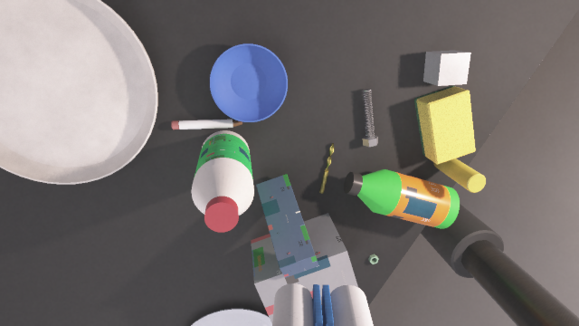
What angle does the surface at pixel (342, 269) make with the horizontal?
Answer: 0°
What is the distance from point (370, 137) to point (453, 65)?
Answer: 132 mm
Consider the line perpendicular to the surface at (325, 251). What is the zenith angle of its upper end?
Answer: 90°
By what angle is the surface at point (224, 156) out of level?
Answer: 90°
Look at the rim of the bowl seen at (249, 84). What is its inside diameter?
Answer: 88 mm
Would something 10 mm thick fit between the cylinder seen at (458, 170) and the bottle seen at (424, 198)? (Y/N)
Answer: Y
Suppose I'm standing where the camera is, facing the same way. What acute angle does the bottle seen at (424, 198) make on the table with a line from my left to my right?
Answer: 19°
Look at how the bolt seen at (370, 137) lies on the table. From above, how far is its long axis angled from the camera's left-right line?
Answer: 82°
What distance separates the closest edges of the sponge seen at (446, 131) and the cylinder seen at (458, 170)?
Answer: 4 mm
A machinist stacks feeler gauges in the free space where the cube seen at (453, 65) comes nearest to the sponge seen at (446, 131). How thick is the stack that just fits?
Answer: 8 mm
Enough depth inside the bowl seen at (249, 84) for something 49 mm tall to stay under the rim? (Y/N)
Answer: N
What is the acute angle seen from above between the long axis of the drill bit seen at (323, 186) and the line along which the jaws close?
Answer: 80°
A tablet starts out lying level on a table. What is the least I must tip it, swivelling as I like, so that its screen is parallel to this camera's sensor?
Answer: 22°
